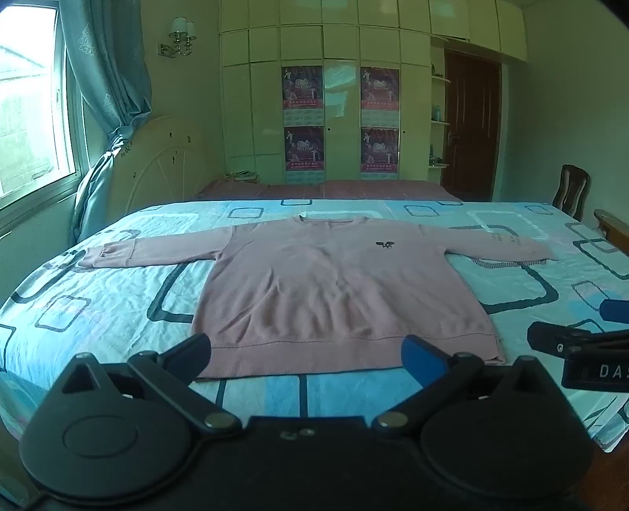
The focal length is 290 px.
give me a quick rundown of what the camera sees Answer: A pink long-sleeved sweatshirt is laid flat on a bed with a light blue patterned cover, with black gripper parts in the foreground. Behind it are pale green cabinets with posters on them and a dark brown door. A window with a blue curtain is on the left.
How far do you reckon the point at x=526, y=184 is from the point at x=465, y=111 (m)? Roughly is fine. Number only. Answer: 1.1
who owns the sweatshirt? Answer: Can't tell from the photo.
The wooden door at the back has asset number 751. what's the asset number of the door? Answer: The door's asset number is 751.
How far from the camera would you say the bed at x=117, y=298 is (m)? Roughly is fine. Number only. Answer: 0.5
